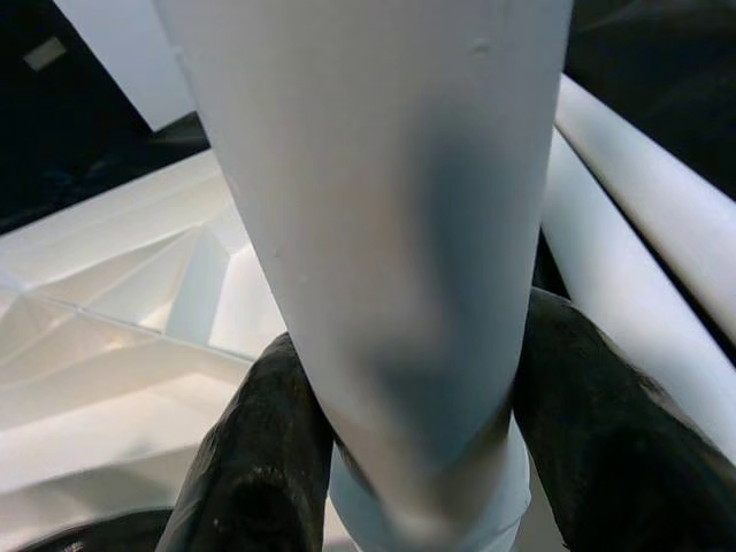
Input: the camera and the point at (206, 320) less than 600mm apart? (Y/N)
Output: Y
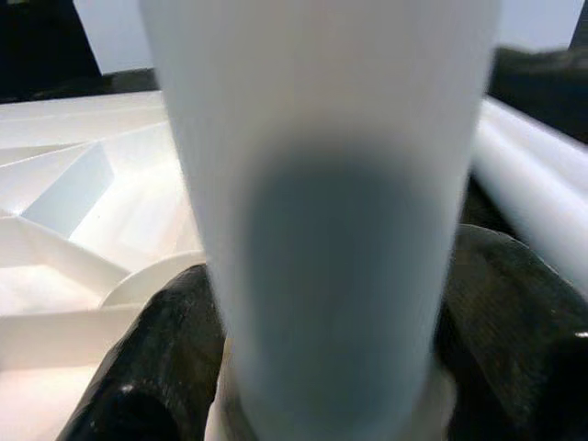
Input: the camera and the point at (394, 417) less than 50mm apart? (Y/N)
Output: N
